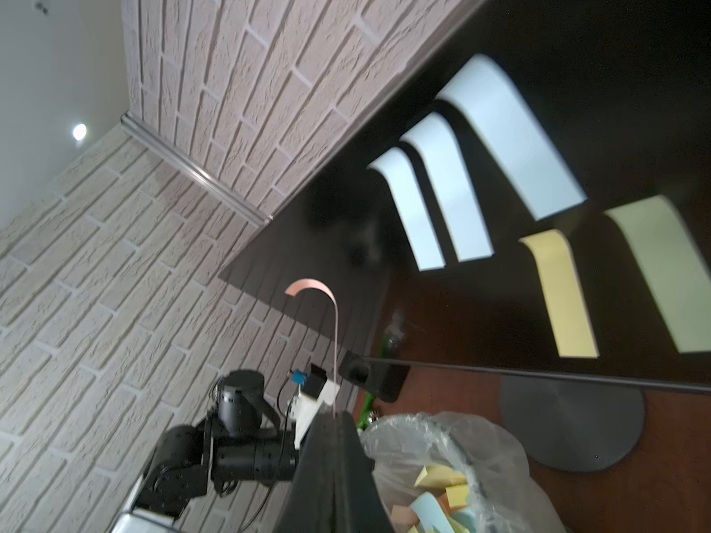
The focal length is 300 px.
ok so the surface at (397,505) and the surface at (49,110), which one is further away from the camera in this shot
The surface at (49,110) sits farther back.
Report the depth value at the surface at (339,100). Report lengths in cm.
The surface at (339,100) sits about 52.7 centimeters away.
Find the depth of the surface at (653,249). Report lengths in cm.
About 15.3 centimeters from the camera.
